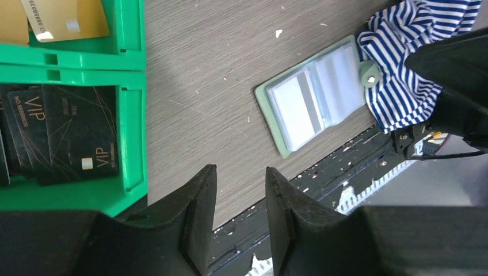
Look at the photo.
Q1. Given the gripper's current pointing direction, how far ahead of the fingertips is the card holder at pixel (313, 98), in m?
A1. Estimated 0.161 m.

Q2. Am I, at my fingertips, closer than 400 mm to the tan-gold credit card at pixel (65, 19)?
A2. yes

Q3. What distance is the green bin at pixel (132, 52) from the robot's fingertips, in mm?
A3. 131 mm.

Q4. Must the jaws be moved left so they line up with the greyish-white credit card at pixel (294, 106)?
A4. no

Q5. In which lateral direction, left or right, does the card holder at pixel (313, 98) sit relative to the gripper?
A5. I'm going with right.

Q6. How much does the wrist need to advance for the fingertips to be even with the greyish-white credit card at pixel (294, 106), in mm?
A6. Estimated 148 mm.

